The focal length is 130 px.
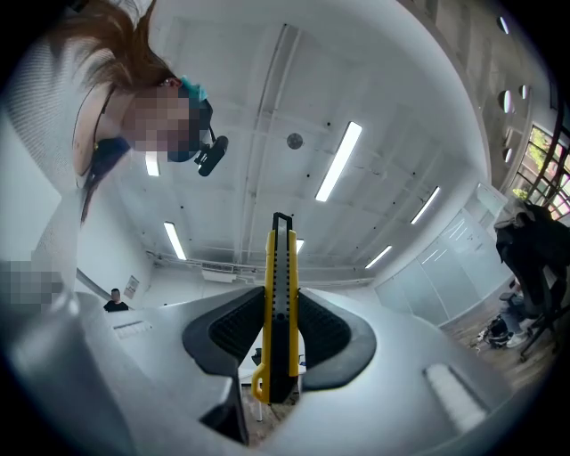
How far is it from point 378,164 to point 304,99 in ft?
6.415

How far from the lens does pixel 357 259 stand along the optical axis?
4323 millimetres

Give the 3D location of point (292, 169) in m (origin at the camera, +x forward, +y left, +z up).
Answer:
(2.270, -0.177, 0.952)

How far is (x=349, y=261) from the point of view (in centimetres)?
444.9

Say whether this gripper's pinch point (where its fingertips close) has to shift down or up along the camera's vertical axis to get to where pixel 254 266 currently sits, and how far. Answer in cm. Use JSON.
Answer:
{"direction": "down", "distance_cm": 97.4}

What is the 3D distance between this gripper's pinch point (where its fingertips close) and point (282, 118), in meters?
2.265

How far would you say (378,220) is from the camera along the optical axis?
3.389m

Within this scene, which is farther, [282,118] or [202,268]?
[202,268]

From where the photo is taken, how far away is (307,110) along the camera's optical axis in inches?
64.85

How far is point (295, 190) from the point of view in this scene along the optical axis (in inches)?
100.64

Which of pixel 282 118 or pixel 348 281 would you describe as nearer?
pixel 282 118

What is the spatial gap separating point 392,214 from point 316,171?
9.134 feet

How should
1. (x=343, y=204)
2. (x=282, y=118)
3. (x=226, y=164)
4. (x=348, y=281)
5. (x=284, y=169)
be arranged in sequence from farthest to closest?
(x=348, y=281) > (x=343, y=204) > (x=284, y=169) > (x=226, y=164) > (x=282, y=118)

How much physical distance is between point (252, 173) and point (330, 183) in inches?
49.66

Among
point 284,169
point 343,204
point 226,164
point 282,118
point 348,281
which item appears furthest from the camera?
point 348,281

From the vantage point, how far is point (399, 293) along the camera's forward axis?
115.18 inches

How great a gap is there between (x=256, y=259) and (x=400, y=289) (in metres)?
4.356

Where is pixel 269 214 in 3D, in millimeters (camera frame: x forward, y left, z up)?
(2859, 282, 201)

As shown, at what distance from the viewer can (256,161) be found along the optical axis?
6.589 feet

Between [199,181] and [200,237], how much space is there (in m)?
1.436

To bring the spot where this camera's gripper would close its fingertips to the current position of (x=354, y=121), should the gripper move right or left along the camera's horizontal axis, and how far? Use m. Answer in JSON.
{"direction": "right", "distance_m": 1.217}

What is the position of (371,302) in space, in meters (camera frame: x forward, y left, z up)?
(3.556, -2.929, -2.592)

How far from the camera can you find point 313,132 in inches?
73.68

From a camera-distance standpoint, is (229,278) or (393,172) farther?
(229,278)

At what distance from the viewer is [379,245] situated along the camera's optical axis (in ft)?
13.295

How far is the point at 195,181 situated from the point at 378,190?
3838mm

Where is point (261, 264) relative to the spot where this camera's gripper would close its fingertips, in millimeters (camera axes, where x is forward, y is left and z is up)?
(3678, 609, -1155)
